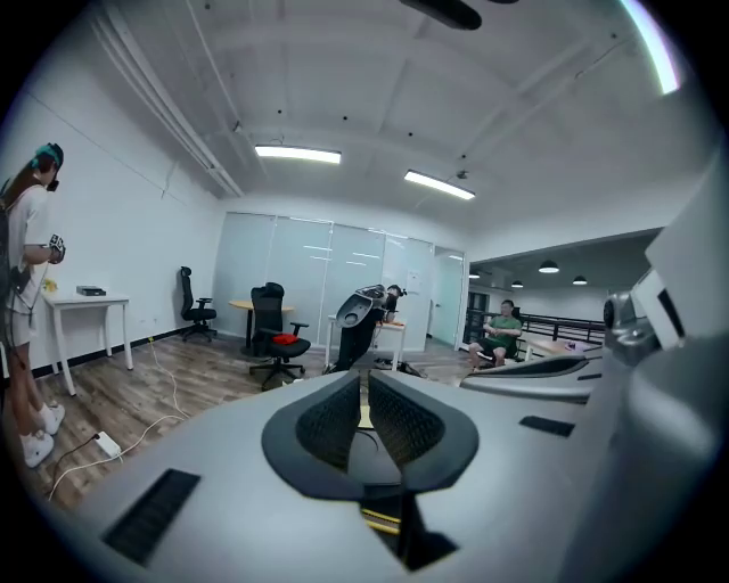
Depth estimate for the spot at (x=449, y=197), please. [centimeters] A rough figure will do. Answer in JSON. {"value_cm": 358}
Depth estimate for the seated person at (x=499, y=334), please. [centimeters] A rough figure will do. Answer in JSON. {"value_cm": 211}
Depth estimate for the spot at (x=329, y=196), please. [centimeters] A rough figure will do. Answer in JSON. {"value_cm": 322}
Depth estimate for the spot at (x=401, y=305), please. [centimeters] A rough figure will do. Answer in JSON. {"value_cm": 344}
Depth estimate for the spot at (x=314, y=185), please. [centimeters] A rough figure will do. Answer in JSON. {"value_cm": 316}
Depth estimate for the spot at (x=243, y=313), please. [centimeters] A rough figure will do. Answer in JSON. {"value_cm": 282}
